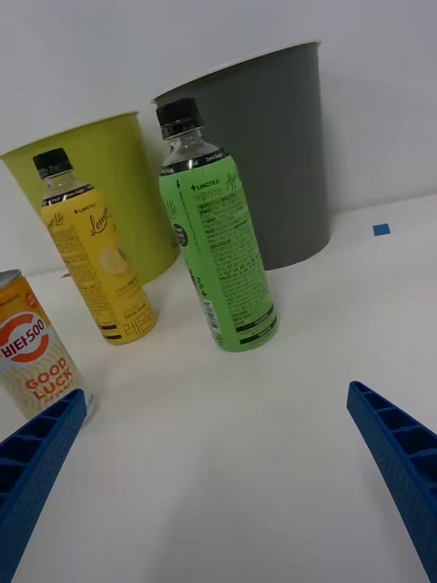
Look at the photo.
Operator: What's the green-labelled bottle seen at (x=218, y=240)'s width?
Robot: Roughly 2.4 in.
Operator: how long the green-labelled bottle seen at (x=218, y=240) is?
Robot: It's about 7.6 in long.
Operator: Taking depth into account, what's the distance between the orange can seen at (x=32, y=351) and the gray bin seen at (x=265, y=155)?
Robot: ~11.6 in
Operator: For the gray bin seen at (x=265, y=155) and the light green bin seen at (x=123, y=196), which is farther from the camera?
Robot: The light green bin, it's more distant.
